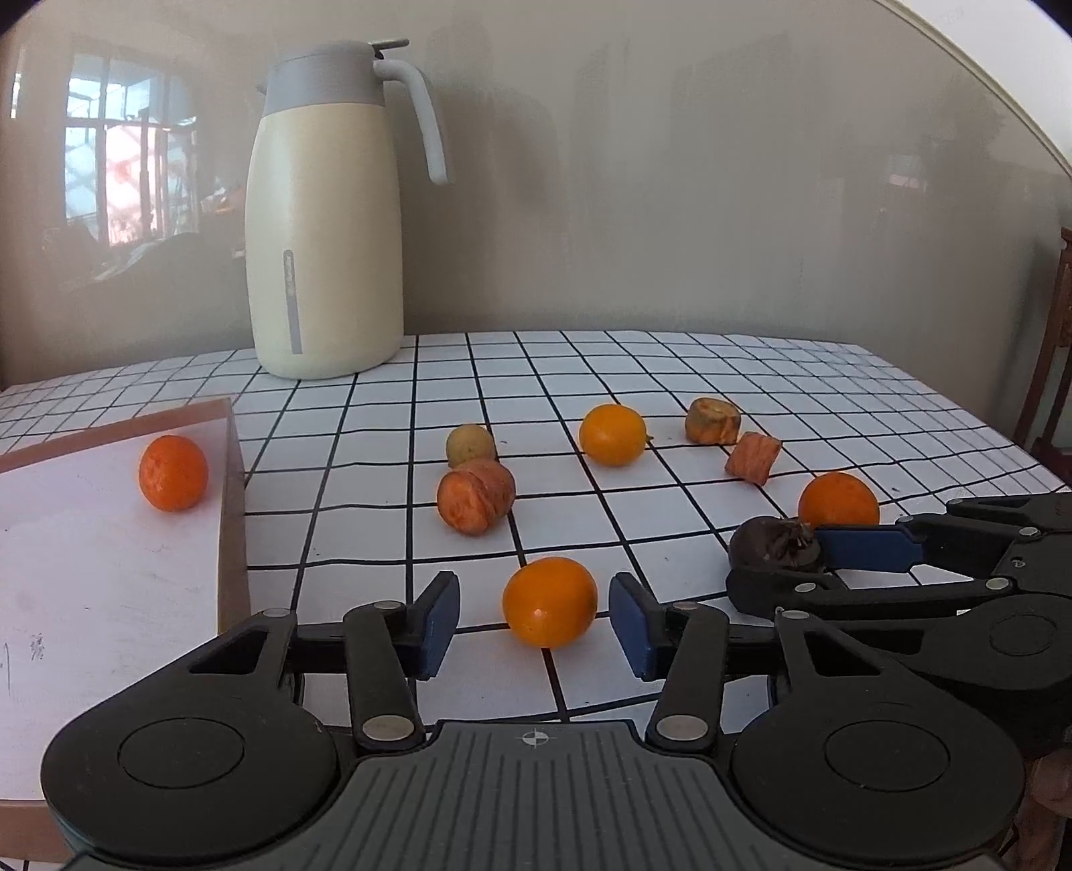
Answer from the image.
grip width for the smooth round orange citrus fruit at column 612, row 431 = 3.6 cm
the smooth round orange citrus fruit at column 612, row 431 depth from viewpoint = 26.1 cm
